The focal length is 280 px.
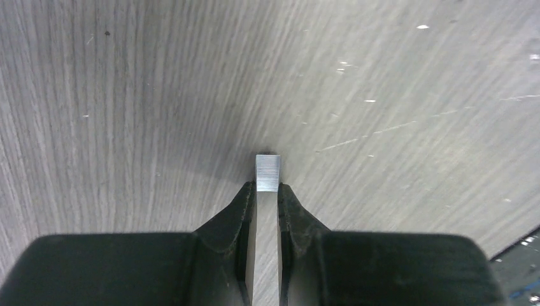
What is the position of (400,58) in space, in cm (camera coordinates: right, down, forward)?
(5.5, -4.0, 11.4)

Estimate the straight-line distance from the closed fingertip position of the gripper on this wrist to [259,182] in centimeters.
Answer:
0.6

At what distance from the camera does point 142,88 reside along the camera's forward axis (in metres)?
0.12

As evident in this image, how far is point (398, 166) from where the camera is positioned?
152 mm

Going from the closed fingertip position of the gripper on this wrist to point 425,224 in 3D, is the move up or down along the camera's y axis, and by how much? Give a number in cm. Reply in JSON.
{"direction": "down", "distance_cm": 2.9}

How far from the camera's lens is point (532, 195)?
174mm

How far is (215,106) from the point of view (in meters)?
0.12

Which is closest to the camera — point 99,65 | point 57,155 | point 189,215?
point 99,65

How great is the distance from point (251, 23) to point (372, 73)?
0.06 metres

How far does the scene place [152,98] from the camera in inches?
4.63

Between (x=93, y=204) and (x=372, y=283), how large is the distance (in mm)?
167

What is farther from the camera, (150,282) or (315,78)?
(315,78)

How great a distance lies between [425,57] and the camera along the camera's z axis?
0.376 feet

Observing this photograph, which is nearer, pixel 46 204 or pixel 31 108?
pixel 31 108

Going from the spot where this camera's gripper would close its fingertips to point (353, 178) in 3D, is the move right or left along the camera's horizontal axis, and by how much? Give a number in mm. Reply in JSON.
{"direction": "right", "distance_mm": 50}

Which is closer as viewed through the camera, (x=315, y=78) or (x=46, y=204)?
(x=315, y=78)

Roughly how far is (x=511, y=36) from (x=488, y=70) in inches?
0.57

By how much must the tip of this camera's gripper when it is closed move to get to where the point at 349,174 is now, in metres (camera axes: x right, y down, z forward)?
(0.047, -0.007, 0.003)

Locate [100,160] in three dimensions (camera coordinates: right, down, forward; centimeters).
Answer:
(-8.4, 0.3, 13.6)

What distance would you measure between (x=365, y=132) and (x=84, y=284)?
129mm

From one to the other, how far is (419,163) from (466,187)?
0.04 m

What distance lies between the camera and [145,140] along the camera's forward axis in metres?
0.13

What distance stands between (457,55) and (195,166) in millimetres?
130

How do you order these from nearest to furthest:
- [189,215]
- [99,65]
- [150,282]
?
[150,282] → [99,65] → [189,215]

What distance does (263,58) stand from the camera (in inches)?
4.35

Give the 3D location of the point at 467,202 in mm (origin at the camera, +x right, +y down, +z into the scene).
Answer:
(127, 30, 175)

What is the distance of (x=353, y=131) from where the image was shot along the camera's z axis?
0.14 m
